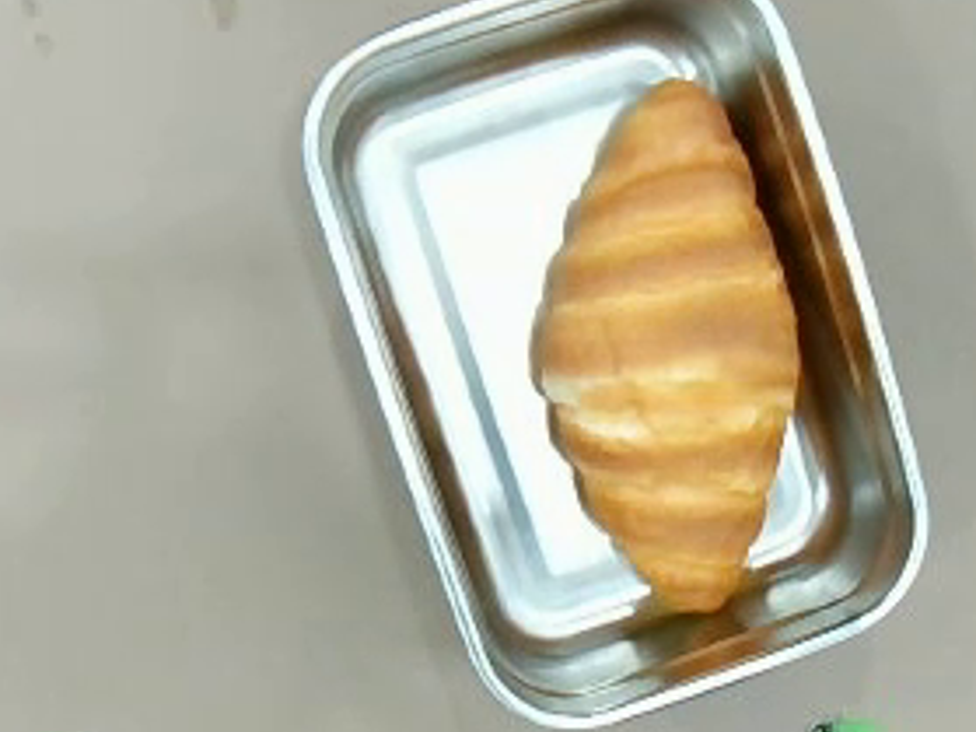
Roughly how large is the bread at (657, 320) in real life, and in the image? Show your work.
True size ≈ 12.5 cm
Opposite edges: (602, 146), (738, 577)
Apparent size = √((738 - 602)² + (577 - 146)²) = 452 px
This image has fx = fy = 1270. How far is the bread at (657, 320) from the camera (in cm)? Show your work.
Depth = focal length × true size / apparent size = 1270 × 12.5 / 452 = 35.1 cm
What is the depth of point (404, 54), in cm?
32.6
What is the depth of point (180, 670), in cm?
37.3
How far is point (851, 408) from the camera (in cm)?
34.8
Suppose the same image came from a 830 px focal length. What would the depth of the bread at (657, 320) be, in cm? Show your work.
Depth = focal length × true size / apparent size = 830 × 12.5 / 452 = 23.0 cm
